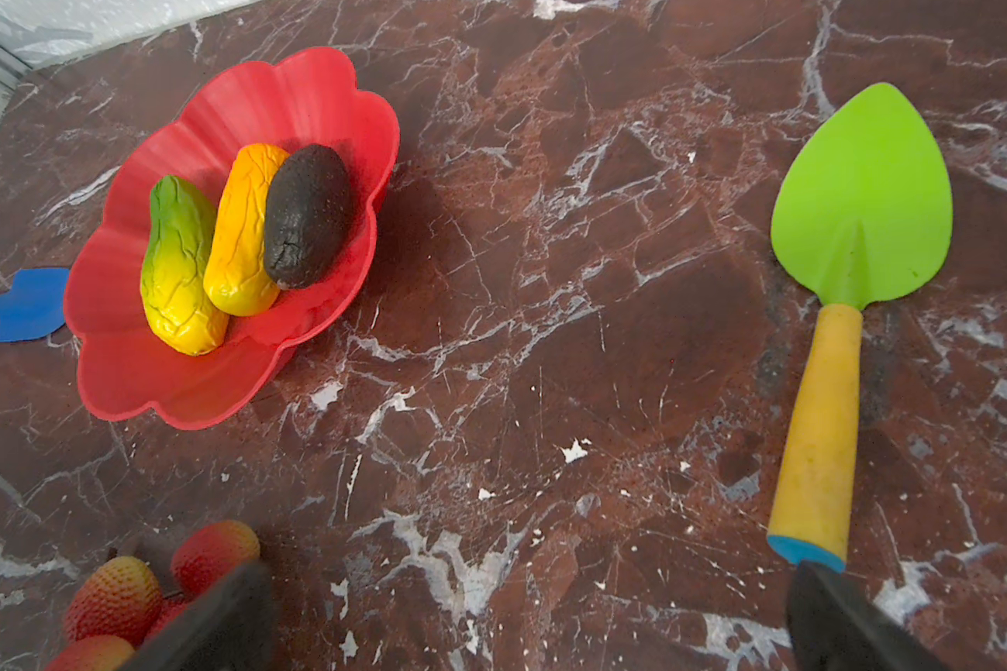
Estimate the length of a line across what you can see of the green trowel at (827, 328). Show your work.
True span ~ 18.4 cm
Edge pixels: (777, 482), (904, 96)
Span in pixels = sqrt((904 - 777)**2 + (482 - 96)**2) = 406 px
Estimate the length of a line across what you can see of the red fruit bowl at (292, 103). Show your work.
True span ~ 24.6 cm
Edge pixels: (78, 380), (382, 98)
Span in pixels = sqrt((382 - 78)**2 + (380 - 98)**2) = 415 px
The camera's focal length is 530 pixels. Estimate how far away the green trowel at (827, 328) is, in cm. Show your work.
Depth = focal length * true span / span in pixels = 530 * 18.4 / 406 = 24.0 cm
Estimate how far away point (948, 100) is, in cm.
26.3
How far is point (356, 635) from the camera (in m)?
0.260
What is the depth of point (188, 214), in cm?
35.8
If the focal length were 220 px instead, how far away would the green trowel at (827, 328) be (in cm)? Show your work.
Depth = focal length * true span / span in pixels = 220 * 18.4 / 406 = 10.0 cm
